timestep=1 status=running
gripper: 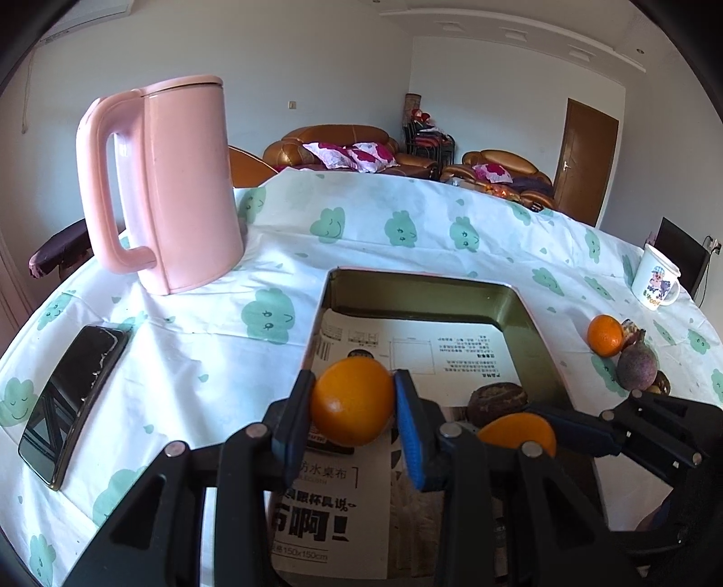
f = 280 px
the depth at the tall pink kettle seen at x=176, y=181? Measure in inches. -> approx. 7.6 in
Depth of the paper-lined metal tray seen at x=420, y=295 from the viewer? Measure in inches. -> approx. 8.4 in
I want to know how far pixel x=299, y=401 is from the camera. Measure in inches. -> approx. 3.7 in
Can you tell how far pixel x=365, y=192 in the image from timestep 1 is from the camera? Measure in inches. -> approx. 14.3 in
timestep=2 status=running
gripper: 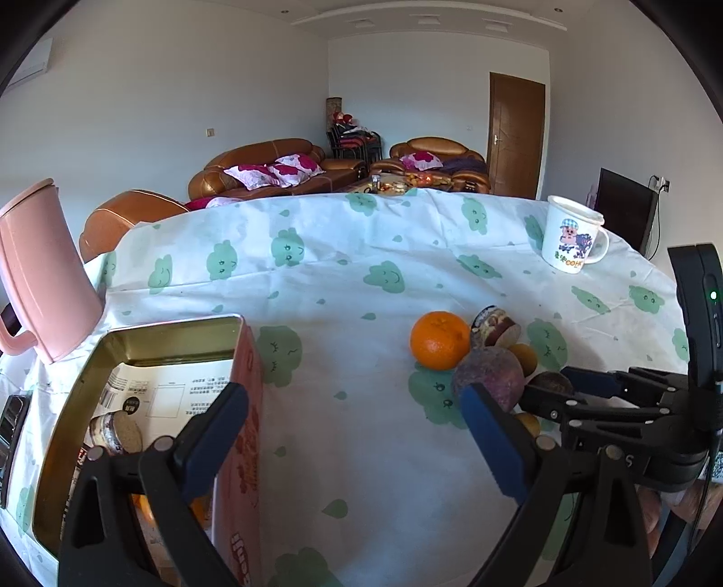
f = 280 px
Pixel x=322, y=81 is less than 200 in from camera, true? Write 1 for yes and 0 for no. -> 1
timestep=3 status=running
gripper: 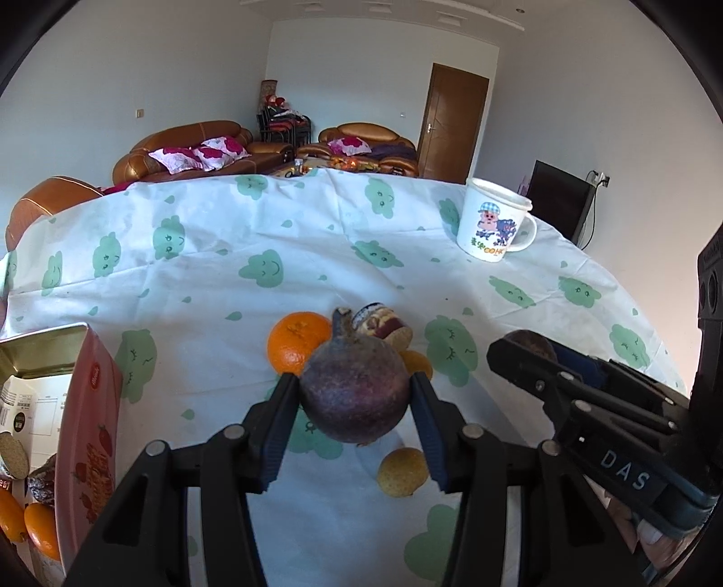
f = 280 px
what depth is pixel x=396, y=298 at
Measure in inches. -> approx. 9.5 in
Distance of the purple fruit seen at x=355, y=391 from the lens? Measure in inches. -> approx. 3.8 in
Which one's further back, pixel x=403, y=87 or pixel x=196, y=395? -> pixel x=403, y=87
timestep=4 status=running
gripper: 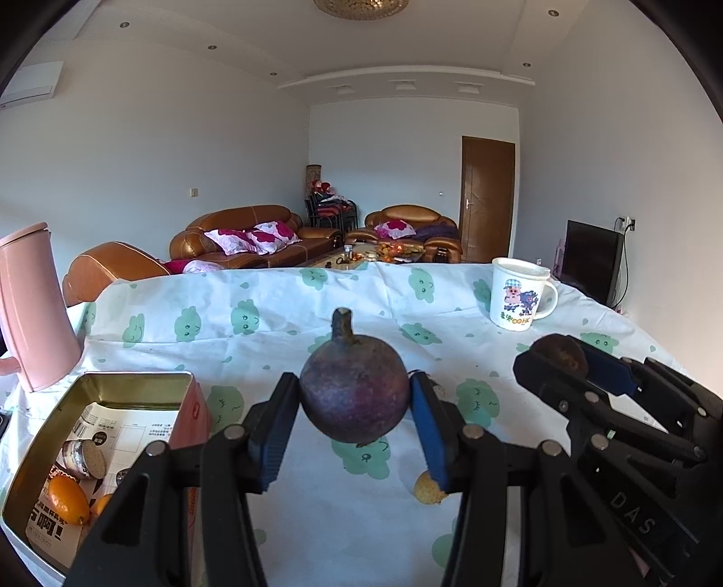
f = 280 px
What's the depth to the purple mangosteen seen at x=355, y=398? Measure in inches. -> approx. 3.8 in
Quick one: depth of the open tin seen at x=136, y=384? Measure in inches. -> approx. 7.6 in
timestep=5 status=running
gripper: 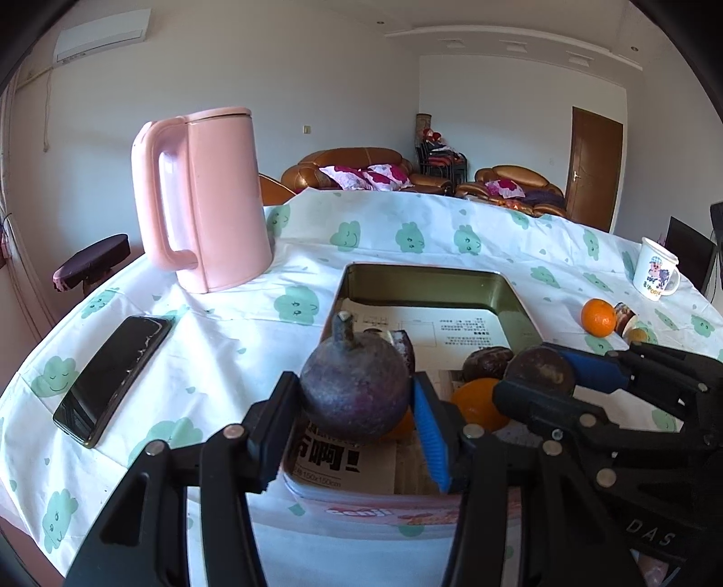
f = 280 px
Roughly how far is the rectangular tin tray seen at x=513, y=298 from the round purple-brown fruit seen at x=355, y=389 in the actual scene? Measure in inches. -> approx. 6.9 in
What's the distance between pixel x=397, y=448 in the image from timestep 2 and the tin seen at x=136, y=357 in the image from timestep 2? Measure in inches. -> approx. 9.3 in
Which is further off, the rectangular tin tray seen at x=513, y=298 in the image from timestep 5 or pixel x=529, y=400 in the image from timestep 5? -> the rectangular tin tray seen at x=513, y=298 in the image from timestep 5
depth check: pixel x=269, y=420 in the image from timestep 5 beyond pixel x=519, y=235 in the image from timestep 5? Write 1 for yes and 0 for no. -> 0
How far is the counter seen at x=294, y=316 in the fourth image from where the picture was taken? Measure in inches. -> approx. 15.7 in
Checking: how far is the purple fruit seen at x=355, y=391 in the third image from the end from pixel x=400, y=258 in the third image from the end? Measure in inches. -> approx. 9.2 in
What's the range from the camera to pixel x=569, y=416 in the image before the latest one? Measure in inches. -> approx. 3.2 in
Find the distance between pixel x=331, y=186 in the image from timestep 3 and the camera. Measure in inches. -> approx. 13.4 in
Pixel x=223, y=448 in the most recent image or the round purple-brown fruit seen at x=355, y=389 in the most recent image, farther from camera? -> the round purple-brown fruit seen at x=355, y=389 in the most recent image
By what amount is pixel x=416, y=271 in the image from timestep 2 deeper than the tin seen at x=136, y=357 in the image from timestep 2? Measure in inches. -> approx. 4.5 in
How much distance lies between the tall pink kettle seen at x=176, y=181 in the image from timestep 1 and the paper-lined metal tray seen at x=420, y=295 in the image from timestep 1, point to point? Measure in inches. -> approx. 9.4 in
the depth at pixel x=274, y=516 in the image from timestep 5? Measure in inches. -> approx. 4.3 in
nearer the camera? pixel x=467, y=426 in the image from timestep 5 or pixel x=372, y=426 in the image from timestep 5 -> pixel x=467, y=426 in the image from timestep 5
